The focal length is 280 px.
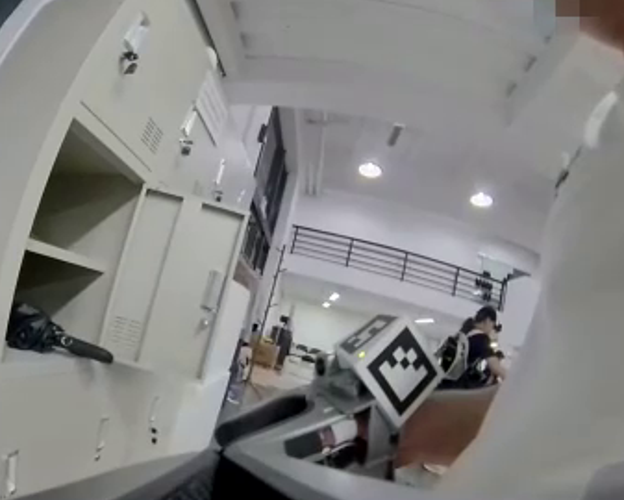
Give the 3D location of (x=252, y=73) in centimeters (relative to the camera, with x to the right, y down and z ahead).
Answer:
(-33.2, -126.4, 189.7)

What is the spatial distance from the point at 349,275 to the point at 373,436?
23.728 ft

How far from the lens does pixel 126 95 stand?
46.1 cm

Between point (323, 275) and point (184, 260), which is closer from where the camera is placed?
point (184, 260)

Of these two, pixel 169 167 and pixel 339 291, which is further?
pixel 339 291

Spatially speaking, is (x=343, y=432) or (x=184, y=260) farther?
(x=184, y=260)

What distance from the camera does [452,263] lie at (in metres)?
7.53

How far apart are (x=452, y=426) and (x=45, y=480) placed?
0.71 metres

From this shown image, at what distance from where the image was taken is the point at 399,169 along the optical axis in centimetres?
645.1

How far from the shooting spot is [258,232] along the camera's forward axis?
16.759 feet

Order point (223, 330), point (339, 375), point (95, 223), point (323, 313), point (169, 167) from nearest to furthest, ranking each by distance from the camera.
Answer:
point (339, 375)
point (95, 223)
point (169, 167)
point (223, 330)
point (323, 313)

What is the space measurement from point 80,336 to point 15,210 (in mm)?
374

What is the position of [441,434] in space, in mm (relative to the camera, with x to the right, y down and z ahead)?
(131, 157, 229)

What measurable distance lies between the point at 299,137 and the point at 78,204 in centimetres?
571.5

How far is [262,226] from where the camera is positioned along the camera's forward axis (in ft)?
17.04

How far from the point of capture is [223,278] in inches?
24.13

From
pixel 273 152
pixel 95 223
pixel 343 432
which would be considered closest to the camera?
pixel 343 432

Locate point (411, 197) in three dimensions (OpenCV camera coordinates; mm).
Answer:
(2425, -1297, 7225)

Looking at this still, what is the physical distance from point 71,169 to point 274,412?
30.72 inches

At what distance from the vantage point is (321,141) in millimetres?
6153

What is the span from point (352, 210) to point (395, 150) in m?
2.12

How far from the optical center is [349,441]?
198 mm

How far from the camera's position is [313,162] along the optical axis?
6930 mm
